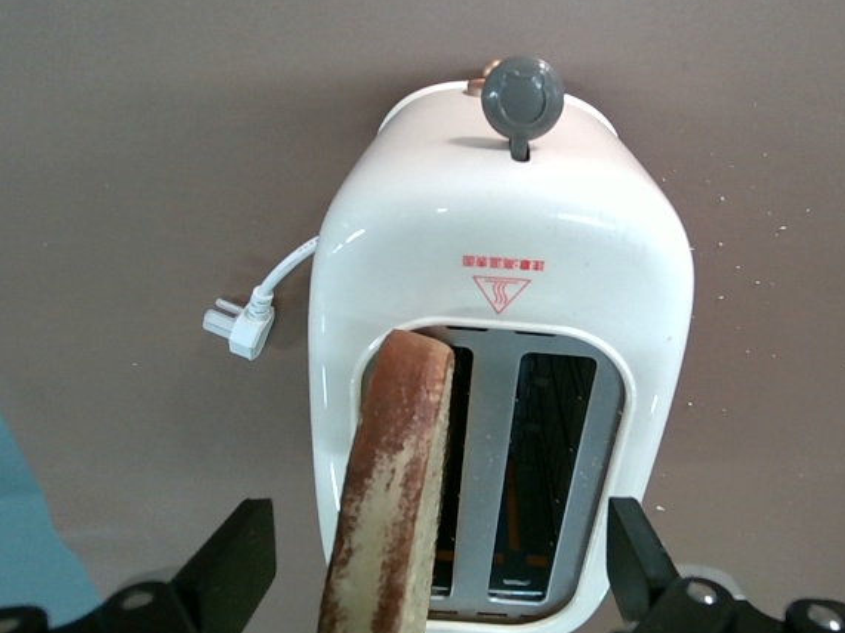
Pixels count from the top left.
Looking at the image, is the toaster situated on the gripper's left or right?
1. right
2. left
1. right
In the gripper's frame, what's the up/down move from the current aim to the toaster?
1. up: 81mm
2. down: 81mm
1. up: 81mm
